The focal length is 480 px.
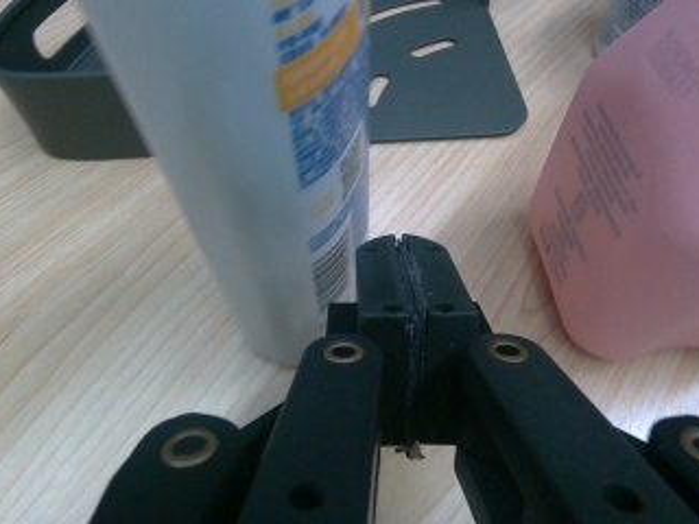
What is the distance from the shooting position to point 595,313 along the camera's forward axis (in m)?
0.134

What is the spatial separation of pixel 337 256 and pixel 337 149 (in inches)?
0.87

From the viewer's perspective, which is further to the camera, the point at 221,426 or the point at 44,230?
the point at 44,230

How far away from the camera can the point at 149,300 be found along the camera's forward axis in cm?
16.8

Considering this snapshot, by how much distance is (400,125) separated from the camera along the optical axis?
0.689 feet

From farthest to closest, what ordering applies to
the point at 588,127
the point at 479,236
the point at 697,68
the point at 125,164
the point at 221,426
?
1. the point at 125,164
2. the point at 479,236
3. the point at 588,127
4. the point at 697,68
5. the point at 221,426

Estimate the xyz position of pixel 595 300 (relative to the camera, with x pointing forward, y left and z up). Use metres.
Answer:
(0.132, -0.069, -0.011)

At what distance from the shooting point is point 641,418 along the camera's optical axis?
0.140m

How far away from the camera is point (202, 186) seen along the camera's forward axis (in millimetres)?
87

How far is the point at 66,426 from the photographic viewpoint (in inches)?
5.68

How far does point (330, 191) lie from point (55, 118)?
5.95 inches

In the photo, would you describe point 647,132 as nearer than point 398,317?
No

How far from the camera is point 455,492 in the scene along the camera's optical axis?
131 millimetres

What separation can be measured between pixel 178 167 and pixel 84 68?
198 mm

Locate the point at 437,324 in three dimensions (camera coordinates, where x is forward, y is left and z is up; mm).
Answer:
(78, -15, -10)

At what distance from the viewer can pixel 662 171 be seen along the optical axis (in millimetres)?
102

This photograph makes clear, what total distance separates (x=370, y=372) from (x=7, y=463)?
0.433 ft

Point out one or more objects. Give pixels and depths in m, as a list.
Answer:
- pink bottle (678,197): 0.100 m
